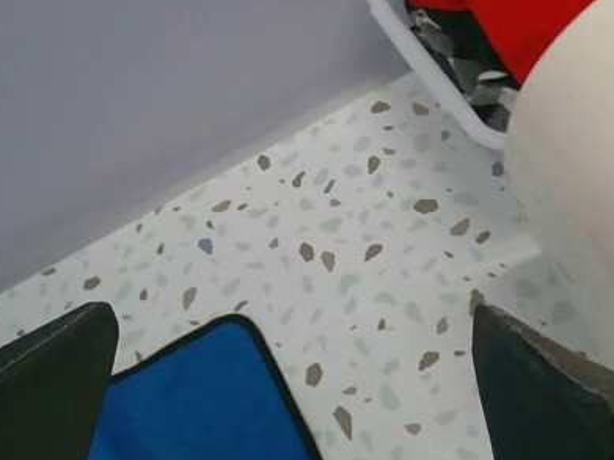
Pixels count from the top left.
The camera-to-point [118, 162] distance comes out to 62.0cm.
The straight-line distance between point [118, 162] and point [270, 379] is 27.7cm.
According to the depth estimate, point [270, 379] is 49.4cm from the camera.
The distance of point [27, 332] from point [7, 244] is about 10.5cm.
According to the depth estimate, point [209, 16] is 53.9cm from the camera.
